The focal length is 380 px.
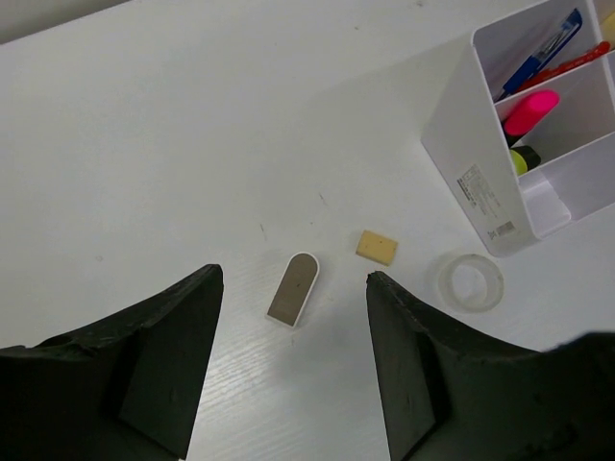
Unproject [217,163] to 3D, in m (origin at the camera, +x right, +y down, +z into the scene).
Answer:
(-0.088, -0.069, 0.371)

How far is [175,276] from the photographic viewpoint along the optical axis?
0.340 m

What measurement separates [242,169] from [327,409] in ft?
0.757

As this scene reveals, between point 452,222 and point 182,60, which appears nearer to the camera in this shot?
point 452,222

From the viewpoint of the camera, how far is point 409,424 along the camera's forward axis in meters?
0.084

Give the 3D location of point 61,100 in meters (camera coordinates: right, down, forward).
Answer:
(-0.258, -0.140, 0.391)

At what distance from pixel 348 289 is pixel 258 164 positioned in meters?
0.149

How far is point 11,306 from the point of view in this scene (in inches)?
13.07

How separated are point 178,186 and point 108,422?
32.0 centimetres

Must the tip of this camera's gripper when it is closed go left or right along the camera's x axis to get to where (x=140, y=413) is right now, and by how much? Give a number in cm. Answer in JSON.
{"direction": "left", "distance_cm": 2.9}

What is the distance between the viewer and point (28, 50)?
1.341 ft

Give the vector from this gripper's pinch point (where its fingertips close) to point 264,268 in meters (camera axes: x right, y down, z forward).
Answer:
(-0.033, 0.015, 0.193)

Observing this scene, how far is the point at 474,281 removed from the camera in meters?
0.330

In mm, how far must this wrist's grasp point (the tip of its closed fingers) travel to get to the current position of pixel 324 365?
196

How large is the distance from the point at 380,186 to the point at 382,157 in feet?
0.102

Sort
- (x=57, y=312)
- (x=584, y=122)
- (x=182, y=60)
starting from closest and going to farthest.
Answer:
(x=584, y=122), (x=57, y=312), (x=182, y=60)

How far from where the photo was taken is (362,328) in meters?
0.328

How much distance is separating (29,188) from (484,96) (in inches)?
16.20

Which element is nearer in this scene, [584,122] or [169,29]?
[584,122]

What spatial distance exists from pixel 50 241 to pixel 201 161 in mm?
158

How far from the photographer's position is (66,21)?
434mm

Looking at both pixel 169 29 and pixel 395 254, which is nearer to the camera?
pixel 395 254

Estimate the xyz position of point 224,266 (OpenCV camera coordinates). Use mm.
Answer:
(-76, 30, 343)

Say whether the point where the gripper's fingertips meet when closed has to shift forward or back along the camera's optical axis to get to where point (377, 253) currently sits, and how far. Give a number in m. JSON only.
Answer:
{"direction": "forward", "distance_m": 0.186}

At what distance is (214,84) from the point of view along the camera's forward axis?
0.397 metres

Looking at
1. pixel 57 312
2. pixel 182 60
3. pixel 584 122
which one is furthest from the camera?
pixel 182 60

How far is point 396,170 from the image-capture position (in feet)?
1.212
